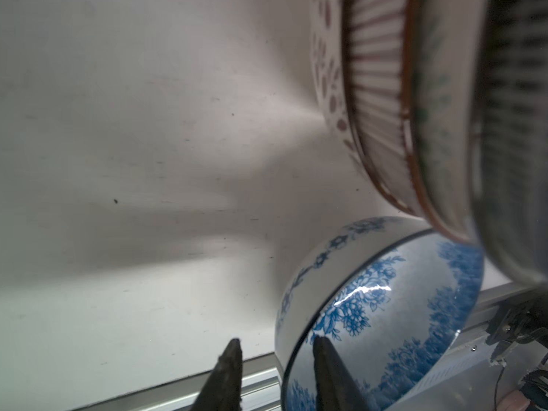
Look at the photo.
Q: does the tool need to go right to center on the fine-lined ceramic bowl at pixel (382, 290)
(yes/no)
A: yes
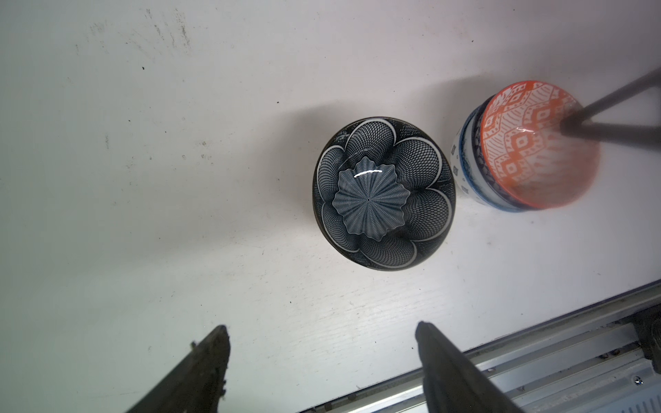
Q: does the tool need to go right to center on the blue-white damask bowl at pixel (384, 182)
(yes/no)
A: yes
